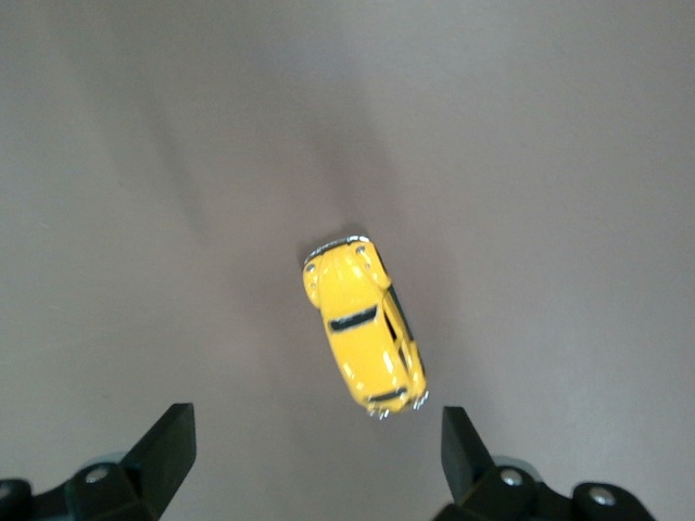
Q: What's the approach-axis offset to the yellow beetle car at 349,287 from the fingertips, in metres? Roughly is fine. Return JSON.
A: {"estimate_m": 0.07}
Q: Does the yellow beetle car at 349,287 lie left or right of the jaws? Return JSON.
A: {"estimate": "right"}
